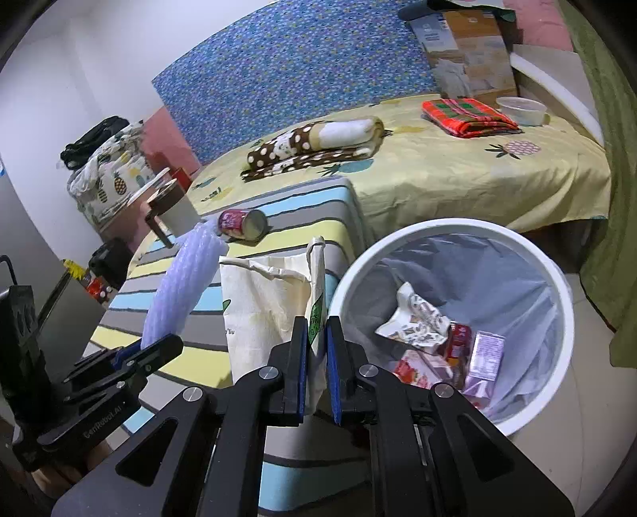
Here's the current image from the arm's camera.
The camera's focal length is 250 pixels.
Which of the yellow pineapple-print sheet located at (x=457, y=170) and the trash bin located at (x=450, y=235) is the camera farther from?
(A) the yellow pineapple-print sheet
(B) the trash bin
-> (A)
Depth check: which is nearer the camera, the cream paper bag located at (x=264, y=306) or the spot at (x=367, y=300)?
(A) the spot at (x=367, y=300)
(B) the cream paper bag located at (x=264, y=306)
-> (B)
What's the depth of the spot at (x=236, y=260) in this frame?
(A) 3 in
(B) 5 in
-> (B)
